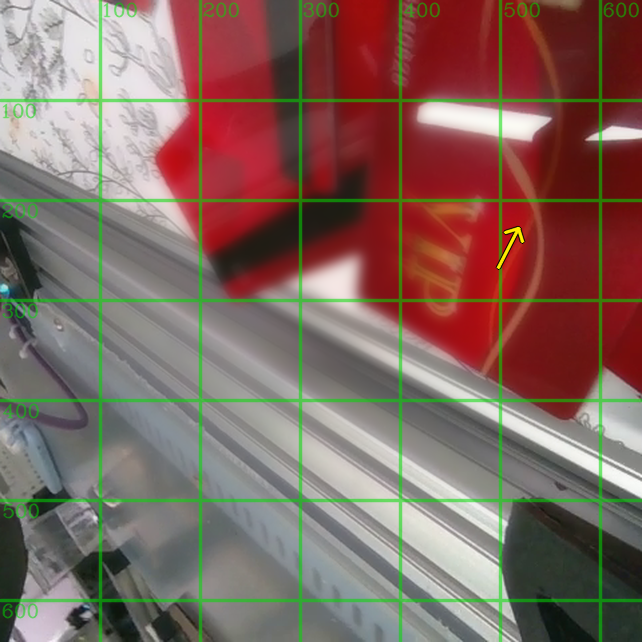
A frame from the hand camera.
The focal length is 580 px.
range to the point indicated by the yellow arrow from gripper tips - 7 centimeters
